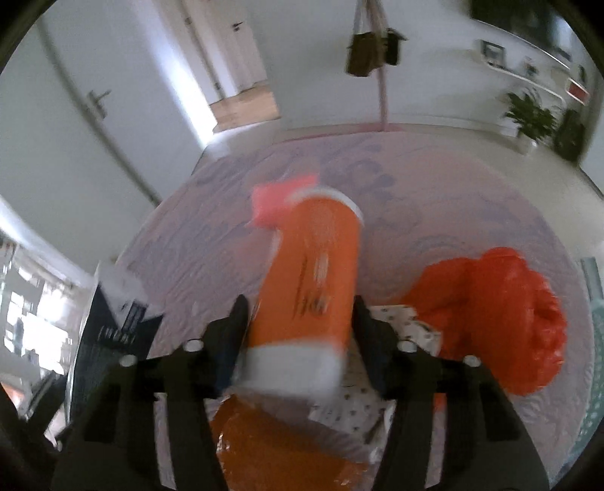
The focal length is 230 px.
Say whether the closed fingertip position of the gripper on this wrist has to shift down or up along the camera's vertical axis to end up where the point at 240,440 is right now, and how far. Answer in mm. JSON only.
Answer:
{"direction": "down", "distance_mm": 93}

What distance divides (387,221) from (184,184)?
9.72 inches

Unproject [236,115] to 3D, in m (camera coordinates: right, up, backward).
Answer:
(-0.673, 1.363, -2.092)

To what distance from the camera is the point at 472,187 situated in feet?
0.55

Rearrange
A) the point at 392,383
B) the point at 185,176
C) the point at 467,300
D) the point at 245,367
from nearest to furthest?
the point at 392,383 < the point at 245,367 < the point at 467,300 < the point at 185,176

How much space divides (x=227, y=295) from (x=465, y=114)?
6.142ft

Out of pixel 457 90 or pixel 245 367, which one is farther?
pixel 457 90

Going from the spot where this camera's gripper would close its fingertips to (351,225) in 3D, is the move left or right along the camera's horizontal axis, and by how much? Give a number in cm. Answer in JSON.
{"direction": "right", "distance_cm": 2.7}

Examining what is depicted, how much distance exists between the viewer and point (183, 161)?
1576 millimetres

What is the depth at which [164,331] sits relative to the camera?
0.18 m

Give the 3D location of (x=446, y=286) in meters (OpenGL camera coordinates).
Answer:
(0.089, -0.025, -0.122)

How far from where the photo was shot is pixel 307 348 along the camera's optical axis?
3.26 inches

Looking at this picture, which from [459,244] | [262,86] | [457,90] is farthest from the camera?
[262,86]

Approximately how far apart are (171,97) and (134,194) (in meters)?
0.82

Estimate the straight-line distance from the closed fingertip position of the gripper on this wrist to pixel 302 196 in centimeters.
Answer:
6.8

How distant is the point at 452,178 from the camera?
177 mm

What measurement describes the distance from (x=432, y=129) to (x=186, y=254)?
5.660 feet

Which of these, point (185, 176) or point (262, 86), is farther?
point (262, 86)

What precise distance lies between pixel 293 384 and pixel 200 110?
2332 millimetres

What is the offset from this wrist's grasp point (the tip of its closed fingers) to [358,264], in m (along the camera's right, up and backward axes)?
(0.040, 0.023, -0.035)

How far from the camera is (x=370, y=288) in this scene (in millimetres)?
153

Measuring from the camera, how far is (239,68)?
2274mm

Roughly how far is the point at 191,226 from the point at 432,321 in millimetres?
232

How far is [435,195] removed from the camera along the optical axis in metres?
0.17

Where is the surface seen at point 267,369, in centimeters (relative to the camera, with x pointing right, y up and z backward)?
(-1.3, -4.9, -8.3)

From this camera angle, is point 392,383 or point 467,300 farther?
point 467,300

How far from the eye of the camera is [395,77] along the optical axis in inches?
43.60
